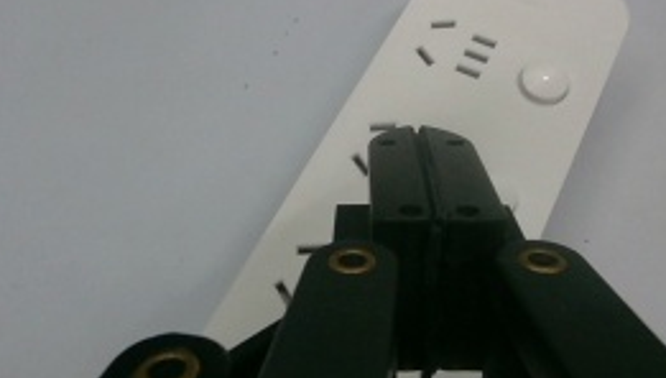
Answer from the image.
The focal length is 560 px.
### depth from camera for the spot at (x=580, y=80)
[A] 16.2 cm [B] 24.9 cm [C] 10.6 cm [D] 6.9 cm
A

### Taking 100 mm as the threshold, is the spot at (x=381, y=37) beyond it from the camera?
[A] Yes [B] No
A

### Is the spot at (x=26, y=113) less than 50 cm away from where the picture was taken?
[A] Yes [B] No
A

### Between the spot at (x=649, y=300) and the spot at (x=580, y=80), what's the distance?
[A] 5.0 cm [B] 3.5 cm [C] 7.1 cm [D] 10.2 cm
C

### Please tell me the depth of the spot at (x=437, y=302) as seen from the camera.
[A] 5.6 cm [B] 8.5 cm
B

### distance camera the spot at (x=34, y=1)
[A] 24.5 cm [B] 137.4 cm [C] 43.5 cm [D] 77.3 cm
A

